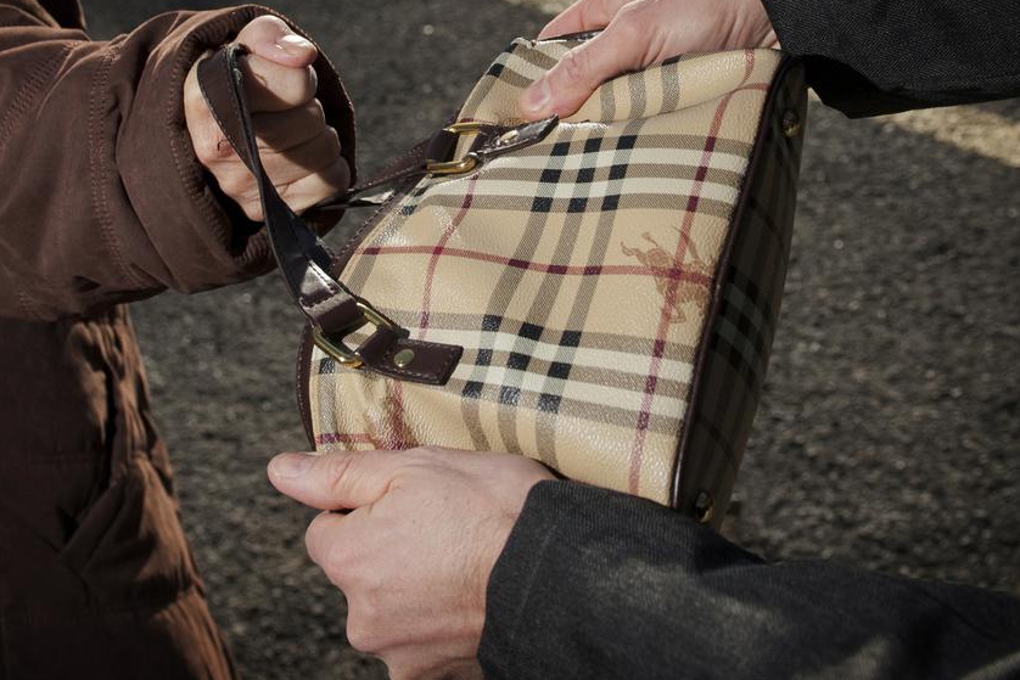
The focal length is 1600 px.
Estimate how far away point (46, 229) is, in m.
0.773
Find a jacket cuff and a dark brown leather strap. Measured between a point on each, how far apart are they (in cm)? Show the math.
Jacket cuff: pixel (183, 179), depth: about 74.2 cm
Dark brown leather strap: pixel (312, 252), depth: about 77.7 cm
Difference in the image plane: about 6.4 cm
Depth difference = 77.7 - 74.2 = 3.5 cm
Straight-line distance = sqrt(difference in the image plane^2 + depth difference^2) = sqrt(6.4^2 + 3.5^2) = 7.3 cm
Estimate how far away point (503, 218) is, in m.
0.800
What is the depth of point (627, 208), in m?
0.780
